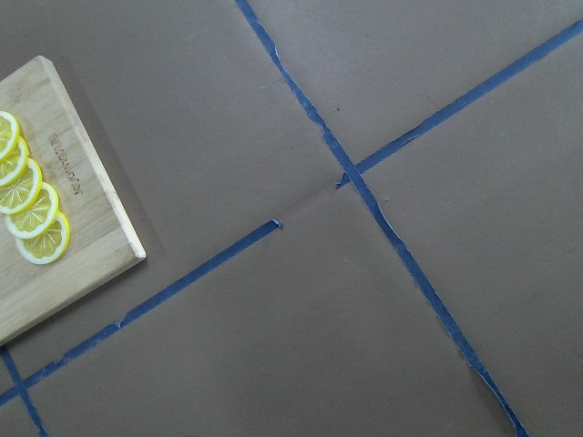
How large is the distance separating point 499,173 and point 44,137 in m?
0.43

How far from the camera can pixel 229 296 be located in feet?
1.30

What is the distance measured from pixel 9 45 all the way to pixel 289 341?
43.8cm

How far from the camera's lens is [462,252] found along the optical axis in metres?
0.36

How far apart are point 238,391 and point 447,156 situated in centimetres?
28.4

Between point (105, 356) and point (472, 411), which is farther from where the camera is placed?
point (105, 356)

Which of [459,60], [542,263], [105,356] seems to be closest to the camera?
[542,263]

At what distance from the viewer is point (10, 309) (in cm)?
41.8

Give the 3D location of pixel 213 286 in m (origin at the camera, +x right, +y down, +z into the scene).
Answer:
(-0.075, 0.066, 0.399)

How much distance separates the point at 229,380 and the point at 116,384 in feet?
0.38

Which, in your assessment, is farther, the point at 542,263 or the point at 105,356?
the point at 105,356

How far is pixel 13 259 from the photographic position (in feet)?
1.38

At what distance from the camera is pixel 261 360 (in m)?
0.39

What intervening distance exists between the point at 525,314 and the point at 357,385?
0.15 meters

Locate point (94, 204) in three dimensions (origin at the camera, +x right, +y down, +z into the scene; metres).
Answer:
(-0.193, -0.012, 0.410)

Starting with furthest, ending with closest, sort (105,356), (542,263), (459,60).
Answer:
(105,356) → (459,60) → (542,263)

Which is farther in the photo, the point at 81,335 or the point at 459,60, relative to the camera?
the point at 81,335

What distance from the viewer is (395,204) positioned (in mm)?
374

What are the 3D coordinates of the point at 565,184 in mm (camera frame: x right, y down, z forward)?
(227, -27, 350)

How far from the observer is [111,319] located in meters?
0.41

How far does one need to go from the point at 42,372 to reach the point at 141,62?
0.33 metres

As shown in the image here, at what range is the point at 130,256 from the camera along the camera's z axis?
39.9 centimetres

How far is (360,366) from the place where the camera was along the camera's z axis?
370mm
